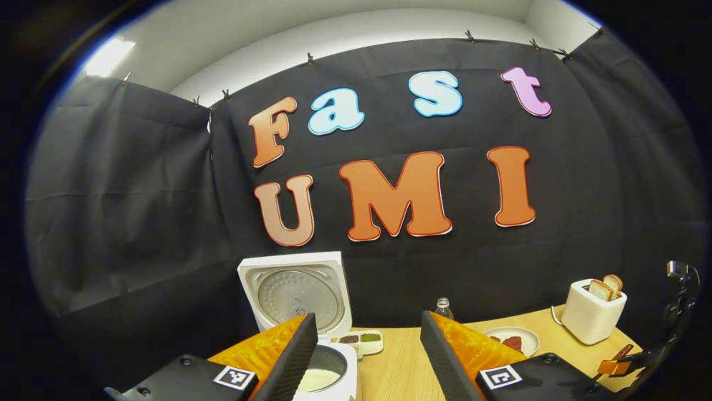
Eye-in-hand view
What's the range from the camera to point <505, 335>, in centimetres? Number only.
48.5
Tell me the distance from the camera to point <315, 69>. (Unit: centimetres) Number only.
95.7
For this image, is point <195, 124> less than 200 centimetres away from the camera?
yes
Can you tell me which is farther away, point <477, 356> or point <216, 327>?
point <216, 327>
Point <359, 150> is how far from the camera, in centimetres? Number only.
84.9
What is the direct line distance between point <315, 69> and point <477, 356>, in centimetres? Number only.
123.6
